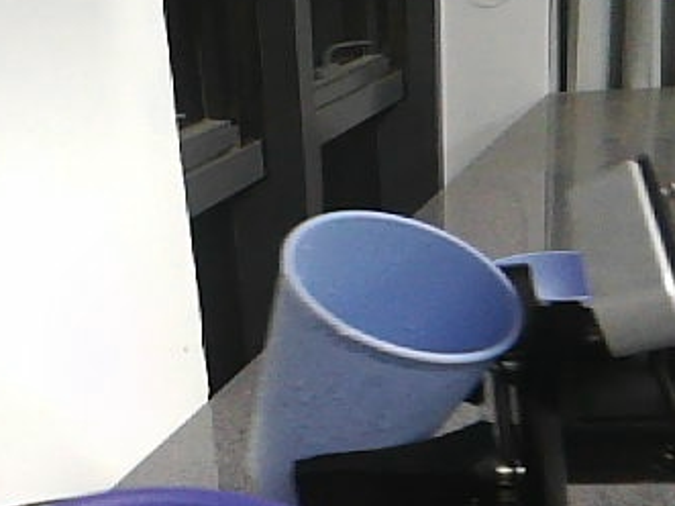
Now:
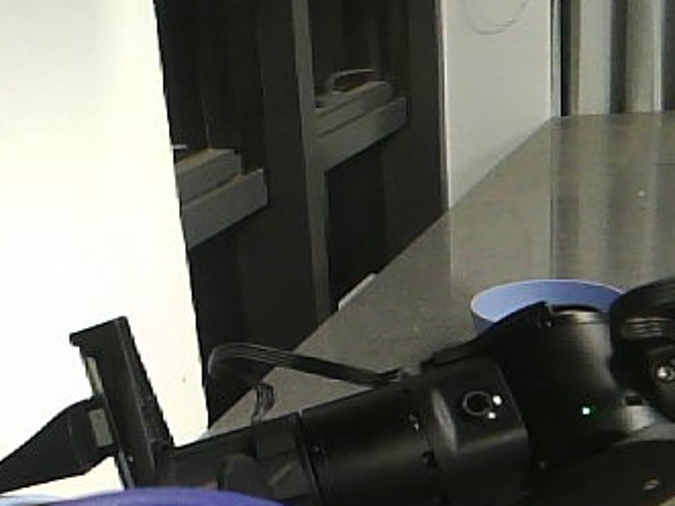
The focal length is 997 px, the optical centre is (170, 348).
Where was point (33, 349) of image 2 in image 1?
[34, 317]
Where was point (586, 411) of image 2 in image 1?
moved
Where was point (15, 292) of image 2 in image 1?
[17, 255]
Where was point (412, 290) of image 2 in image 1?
hidden
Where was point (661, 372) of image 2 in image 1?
moved
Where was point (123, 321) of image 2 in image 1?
moved
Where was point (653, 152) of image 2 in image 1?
[652, 128]
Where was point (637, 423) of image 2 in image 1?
moved
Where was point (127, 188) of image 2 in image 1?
[131, 151]
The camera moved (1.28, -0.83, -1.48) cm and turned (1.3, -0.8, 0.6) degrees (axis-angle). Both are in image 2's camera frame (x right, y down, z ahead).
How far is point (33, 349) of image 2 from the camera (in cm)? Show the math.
In image 1: (34, 317)
Lens distortion: small
Corrected for the turn = (34, 317) rotated by (-1.3, 0.8, -0.6) degrees = (48, 341)
Shift in x = 48 − 33 = 15 px
Pixels from centre = 48 − 170 = -122 px
Depth = (focal length × move right − pixels from centre × move ahead) / shift = (997 × 1.28 − (-122) × (-1.48)) / 15 = (1276.16 − 180.56) / 15 = 1095.6 / 15 = 73.0 cm
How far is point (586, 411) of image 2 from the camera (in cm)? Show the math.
In image 1: it moved, so can't triangulate
Depth by eye ≈ 31.7 cm
